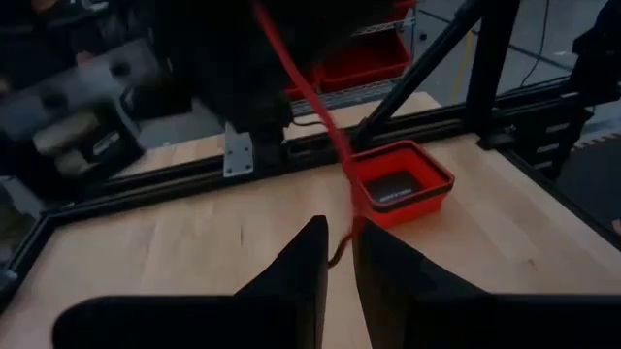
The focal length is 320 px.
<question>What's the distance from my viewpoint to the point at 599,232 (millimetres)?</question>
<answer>362 mm.</answer>
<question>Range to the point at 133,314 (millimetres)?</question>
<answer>35 mm.</answer>
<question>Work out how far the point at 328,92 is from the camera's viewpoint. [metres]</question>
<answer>1.836 m.</answer>
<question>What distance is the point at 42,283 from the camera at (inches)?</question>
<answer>16.3 in.</answer>
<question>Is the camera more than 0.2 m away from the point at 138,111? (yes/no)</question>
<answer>No.</answer>
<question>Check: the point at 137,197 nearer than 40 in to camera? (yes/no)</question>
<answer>Yes.</answer>
